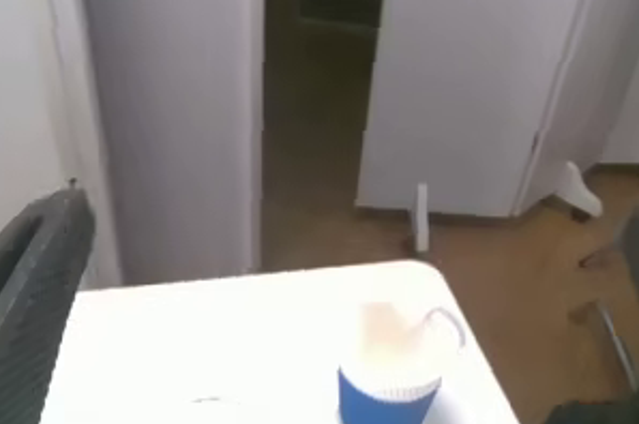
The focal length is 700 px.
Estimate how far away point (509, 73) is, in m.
1.489
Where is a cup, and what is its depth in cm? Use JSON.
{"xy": [406, 347], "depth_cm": 44.8}
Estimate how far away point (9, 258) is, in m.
0.101
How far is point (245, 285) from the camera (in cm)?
59.5
